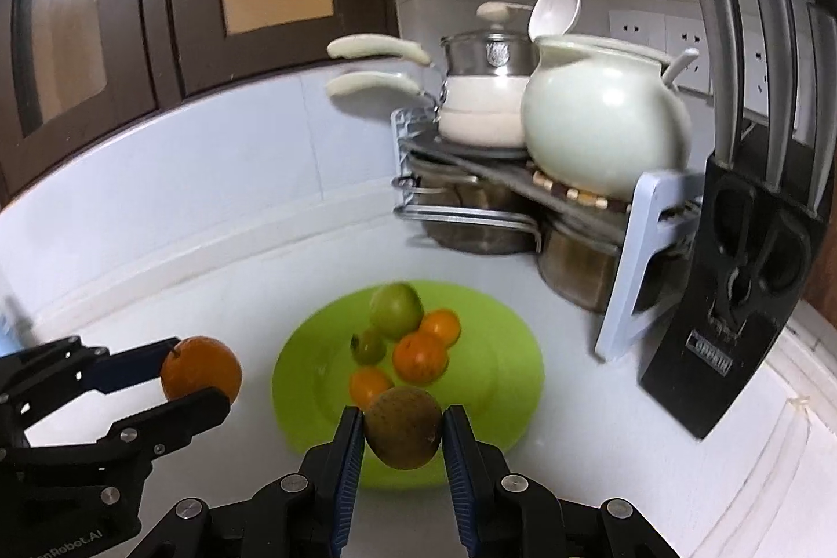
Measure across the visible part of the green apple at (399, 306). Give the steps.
Actual span ~ 4.9 cm
Edges: (371, 325), (418, 295)
Span in the image = sqrt((418 - 371)**2 + (325 - 295)**2) = 56 px
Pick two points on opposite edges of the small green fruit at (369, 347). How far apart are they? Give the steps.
Actual span ~ 3.0 cm
Edges: (350, 347), (386, 347)
Span in the image = 386 - 350 = 36 px
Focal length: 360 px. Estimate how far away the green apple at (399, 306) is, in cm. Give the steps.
Distance = focal length * actual span / span in the image = 360 * 4.9 / 56 = 31.5 cm
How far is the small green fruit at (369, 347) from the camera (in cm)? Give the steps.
Distance = focal length * actual span / span in the image = 360 * 3.0 / 36 = 30.0 cm
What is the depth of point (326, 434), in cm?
24.7
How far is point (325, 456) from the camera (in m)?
0.091
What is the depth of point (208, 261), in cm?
48.2
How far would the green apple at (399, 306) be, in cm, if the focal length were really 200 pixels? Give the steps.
Distance = focal length * actual span / span in the image = 200 * 4.9 / 56 = 17.5 cm
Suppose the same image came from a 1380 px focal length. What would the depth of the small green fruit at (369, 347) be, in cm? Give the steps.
Distance = focal length * actual span / span in the image = 1380 * 3.0 / 36 = 115.0 cm
